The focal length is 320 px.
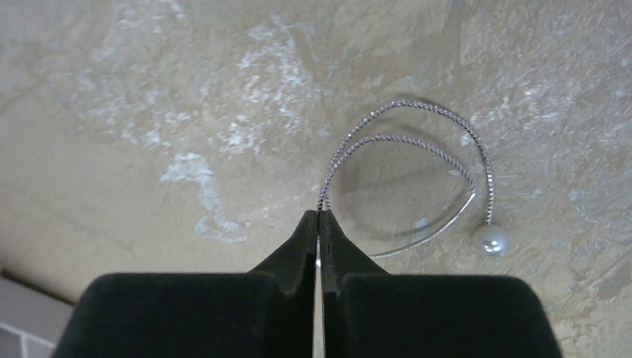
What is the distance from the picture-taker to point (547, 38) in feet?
0.375

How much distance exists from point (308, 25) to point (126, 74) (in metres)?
0.091

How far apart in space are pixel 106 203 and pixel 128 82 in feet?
0.274

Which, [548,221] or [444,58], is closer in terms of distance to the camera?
[444,58]

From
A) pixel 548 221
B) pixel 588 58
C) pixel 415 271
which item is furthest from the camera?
pixel 415 271

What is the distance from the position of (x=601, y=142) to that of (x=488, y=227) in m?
0.056

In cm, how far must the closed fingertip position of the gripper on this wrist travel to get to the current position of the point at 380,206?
3.3

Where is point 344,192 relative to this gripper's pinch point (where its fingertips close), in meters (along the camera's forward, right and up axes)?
(0.011, 0.013, 0.011)

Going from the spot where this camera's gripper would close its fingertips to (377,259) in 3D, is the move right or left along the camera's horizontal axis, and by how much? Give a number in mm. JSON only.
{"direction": "right", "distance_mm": 32}

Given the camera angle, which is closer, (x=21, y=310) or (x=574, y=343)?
(x=574, y=343)

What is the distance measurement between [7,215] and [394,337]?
29.0 cm

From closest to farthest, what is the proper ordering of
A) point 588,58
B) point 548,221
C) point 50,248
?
point 588,58, point 548,221, point 50,248

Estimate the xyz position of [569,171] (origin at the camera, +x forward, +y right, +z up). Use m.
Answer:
(0.135, 0.105, 0.006)

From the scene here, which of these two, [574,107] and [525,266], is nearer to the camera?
[574,107]

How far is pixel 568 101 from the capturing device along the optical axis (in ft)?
0.403

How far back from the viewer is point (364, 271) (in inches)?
3.15

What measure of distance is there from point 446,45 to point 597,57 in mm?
53

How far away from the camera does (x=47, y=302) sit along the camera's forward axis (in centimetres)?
24.7

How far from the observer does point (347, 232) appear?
0.566 feet

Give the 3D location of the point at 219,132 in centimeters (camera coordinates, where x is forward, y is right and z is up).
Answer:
(15.7, -5.0, 2.5)

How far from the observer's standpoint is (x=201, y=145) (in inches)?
6.41

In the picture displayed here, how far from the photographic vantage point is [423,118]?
136mm

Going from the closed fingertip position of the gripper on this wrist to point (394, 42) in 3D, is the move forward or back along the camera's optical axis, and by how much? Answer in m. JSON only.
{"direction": "back", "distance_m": 0.025}

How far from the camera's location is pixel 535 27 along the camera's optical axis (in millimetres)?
113

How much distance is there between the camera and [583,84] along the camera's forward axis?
0.119m

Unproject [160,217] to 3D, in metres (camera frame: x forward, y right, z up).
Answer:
(0.192, -0.097, -0.020)
